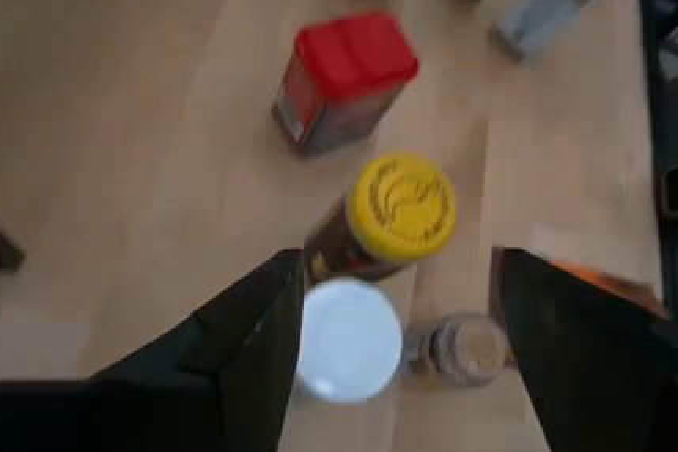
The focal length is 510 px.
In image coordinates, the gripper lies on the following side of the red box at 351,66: right.
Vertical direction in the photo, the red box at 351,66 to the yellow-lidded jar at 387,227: down.
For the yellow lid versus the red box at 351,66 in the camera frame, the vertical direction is down.
